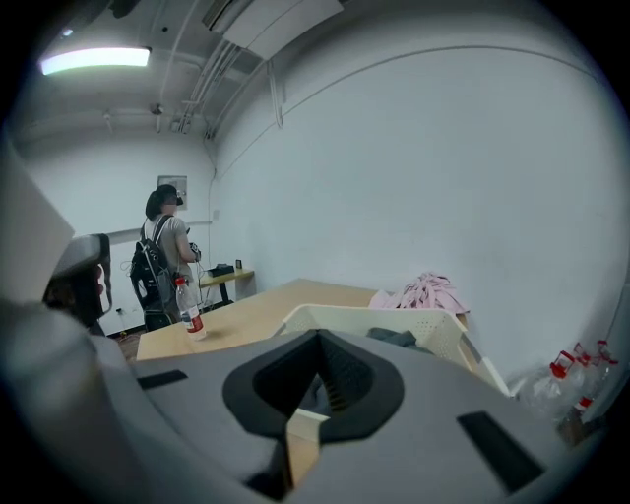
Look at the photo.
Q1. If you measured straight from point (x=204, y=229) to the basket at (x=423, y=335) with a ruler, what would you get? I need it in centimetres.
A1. Approx. 281.5 cm

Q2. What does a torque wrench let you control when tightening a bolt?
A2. How tightly it's turned

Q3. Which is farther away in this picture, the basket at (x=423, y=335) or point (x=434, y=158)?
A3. Point (x=434, y=158)

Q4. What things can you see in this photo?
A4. There's a wooden table, a plastic basket, some pink cloth, clear bottles, a ceiling light and a person wearing a backpack.

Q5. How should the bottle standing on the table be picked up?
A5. Grip it gently around the middle and keep it upright so that it isn't crushed or tipped over.

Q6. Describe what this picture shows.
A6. A fisheye view past a grey and black gripper shows a white-walled room with a basket on a table and a person with a backpack standing further back.

